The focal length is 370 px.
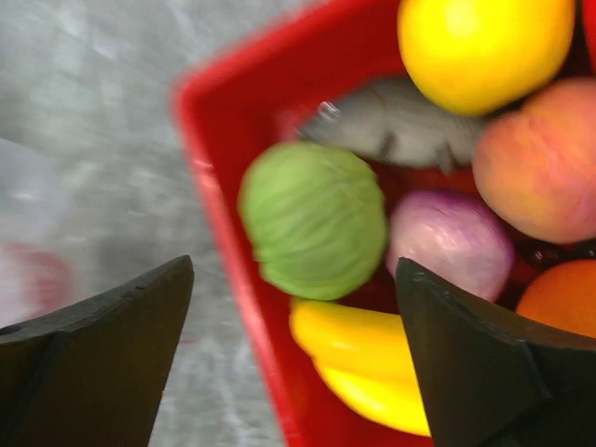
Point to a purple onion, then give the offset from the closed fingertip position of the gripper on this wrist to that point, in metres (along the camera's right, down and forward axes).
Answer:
(447,242), offset (0.081, -0.007, 0.046)

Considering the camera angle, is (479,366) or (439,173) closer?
(479,366)

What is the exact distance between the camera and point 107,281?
0.369 meters

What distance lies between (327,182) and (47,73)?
361mm

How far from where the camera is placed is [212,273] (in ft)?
1.072

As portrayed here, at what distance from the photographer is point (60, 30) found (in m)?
0.365

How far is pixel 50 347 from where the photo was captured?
70mm

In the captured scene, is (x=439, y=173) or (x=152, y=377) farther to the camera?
(x=439, y=173)

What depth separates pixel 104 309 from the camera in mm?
91

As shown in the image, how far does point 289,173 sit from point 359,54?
0.342ft

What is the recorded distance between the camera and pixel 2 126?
15.87 inches

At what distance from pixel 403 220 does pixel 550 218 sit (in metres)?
0.072

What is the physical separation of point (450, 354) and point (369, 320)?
0.114 m

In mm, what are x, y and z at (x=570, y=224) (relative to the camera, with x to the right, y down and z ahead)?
(124, 2, 169)

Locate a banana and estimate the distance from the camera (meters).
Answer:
(358,363), 0.207 meters

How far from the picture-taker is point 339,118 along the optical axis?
226 millimetres

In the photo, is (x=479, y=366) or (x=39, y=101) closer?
(x=479, y=366)

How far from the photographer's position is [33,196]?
39.6 centimetres

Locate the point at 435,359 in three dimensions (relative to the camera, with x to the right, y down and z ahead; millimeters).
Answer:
(37, 40, 105)

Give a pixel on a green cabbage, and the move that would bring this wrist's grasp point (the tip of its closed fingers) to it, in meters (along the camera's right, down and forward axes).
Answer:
(312,219), offset (0.009, -0.020, 0.036)
